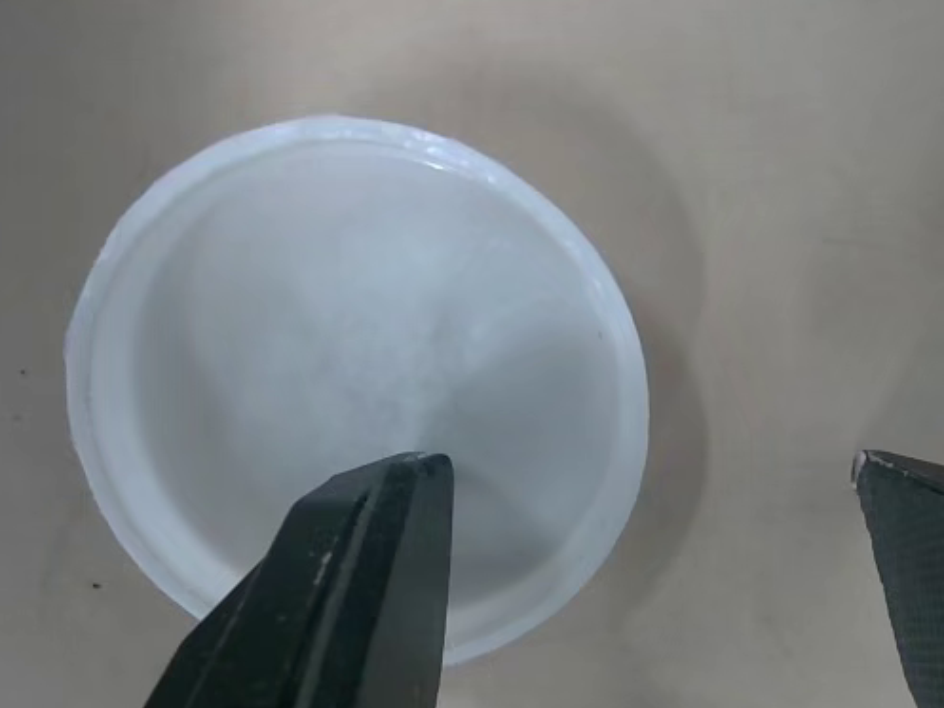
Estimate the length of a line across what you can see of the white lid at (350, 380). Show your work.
Physical span ≈ 7.2 cm
Edge pixels: (68, 328), (647, 436)
Span in the image = √((647 − 68)² + (436 − 328)²) = 589 px
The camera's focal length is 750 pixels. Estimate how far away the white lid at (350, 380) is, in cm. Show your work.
Distance from the camera = focal length × physical span ÷ span in the image = 750 × 7.2 ÷ 589 = 9.2 cm
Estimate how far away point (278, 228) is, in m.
0.090
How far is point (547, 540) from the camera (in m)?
0.103
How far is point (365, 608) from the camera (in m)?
0.063
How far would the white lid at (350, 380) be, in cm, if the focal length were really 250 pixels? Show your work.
Distance from the camera = focal length × physical span ÷ span in the image = 250 × 7.2 ÷ 589 = 3.1 cm
